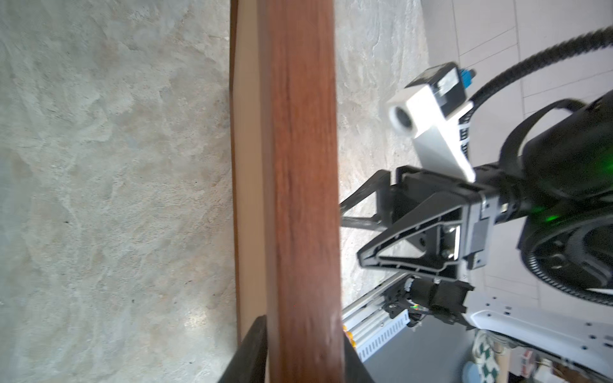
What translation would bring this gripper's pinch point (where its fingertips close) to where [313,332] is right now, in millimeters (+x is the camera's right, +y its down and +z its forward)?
(5, -17, -36)

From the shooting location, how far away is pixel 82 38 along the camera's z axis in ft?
0.887

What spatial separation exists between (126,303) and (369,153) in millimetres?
527

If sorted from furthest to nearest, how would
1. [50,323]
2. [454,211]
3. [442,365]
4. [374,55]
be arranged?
[442,365], [374,55], [50,323], [454,211]

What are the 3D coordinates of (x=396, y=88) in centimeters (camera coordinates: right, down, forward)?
(26.2, -27.8, 57.0)

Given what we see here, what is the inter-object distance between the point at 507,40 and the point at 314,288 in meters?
0.828

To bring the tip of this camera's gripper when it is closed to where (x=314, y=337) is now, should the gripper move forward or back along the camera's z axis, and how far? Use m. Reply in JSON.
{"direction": "back", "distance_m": 0.036}

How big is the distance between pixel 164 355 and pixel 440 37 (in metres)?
0.996

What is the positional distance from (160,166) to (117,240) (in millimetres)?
108

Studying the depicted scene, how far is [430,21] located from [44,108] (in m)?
0.919

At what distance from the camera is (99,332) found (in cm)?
27.8

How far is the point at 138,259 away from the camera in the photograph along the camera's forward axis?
298mm

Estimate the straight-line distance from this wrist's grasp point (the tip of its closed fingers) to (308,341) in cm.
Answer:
4.0

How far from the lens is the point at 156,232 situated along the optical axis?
30.9cm

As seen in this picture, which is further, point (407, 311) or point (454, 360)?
point (454, 360)

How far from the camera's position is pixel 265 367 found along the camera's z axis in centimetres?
7.3

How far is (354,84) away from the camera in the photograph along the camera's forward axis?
49.6 cm

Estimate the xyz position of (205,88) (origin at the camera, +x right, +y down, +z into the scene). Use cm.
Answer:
(-14.6, -16.6, 34.0)

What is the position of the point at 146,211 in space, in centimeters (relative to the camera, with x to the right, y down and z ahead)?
(-21.5, 1.4, 30.3)

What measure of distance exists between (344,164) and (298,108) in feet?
1.453

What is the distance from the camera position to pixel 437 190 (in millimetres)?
185

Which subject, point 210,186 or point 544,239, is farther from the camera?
point 210,186

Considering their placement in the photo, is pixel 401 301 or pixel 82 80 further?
pixel 401 301

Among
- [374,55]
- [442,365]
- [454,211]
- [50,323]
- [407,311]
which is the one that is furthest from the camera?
[442,365]

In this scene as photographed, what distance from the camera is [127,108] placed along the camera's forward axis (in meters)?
0.292

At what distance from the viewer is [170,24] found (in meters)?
0.316

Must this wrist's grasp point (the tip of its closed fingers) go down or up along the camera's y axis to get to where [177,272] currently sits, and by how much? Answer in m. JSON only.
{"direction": "down", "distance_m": 0.050}
